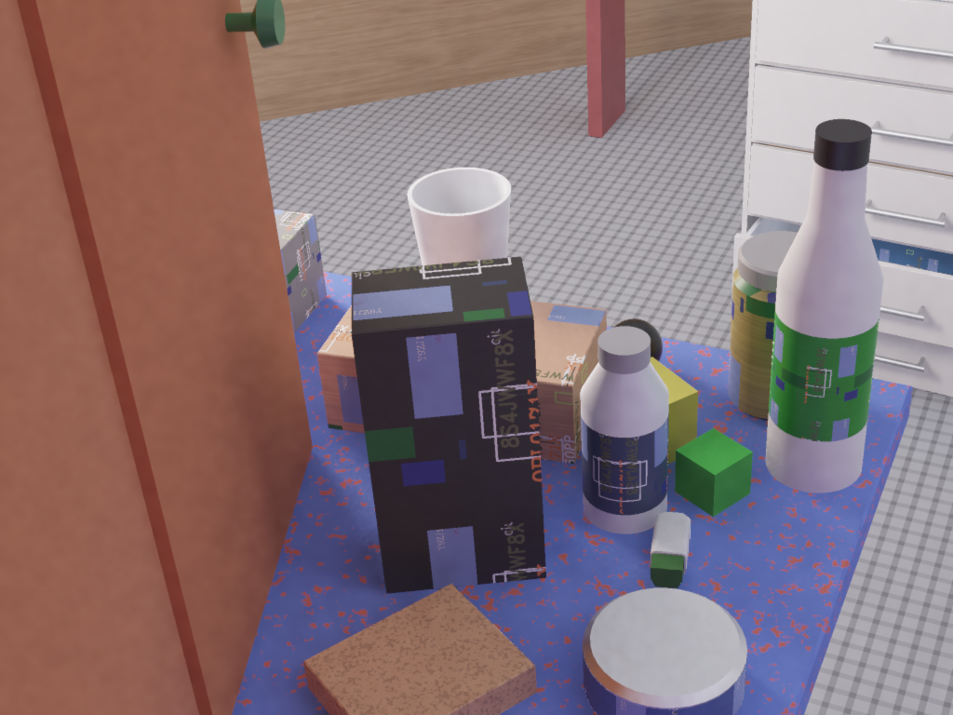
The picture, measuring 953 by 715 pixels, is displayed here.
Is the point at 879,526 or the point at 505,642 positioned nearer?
the point at 505,642

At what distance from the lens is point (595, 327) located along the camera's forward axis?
3.034ft

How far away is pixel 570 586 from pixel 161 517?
272 mm

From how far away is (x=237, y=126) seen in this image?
0.758 metres

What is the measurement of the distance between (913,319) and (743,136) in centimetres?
113.2

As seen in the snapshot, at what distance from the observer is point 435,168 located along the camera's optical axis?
3.297 m

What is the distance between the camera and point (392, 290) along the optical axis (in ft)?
2.451

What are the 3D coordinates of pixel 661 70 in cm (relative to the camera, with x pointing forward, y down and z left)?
(368.8, -75.6, -48.7)

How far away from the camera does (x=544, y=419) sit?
89.3 cm

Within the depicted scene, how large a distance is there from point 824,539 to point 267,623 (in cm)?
33.1

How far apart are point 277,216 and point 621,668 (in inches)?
19.37

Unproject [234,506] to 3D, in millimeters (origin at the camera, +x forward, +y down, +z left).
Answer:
(750, 80, 130)

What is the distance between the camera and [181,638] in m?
0.681

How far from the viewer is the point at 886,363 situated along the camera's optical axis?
240.7cm

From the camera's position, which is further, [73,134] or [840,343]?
[840,343]

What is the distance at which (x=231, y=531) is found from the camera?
74.5cm

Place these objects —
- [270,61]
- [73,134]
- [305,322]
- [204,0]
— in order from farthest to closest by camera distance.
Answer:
[270,61]
[305,322]
[204,0]
[73,134]
